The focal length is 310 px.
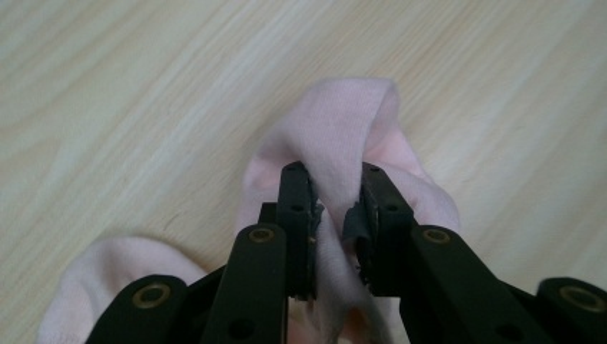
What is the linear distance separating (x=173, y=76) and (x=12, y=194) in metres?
0.082

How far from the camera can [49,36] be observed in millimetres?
134

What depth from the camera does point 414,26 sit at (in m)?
0.138

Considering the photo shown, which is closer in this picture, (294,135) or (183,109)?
(294,135)

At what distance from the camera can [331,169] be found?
8.6 cm

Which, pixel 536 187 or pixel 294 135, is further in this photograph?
pixel 536 187

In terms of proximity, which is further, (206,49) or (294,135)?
(206,49)

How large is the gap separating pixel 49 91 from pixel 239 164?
0.087 m

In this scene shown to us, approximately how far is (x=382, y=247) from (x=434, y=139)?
0.254ft

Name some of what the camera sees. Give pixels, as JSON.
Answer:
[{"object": "pink cloth", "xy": [337, 122]}]

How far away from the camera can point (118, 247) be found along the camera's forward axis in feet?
0.343

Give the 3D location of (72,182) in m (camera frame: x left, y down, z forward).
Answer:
(0.096, 0.004, 0.128)

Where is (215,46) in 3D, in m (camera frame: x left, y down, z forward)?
(0.038, -0.055, 0.135)

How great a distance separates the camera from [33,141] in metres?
0.129

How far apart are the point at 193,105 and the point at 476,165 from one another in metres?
0.124

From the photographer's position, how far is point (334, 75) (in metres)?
0.135

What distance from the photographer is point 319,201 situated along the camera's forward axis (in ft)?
0.295

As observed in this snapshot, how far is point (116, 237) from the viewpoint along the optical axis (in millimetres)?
126
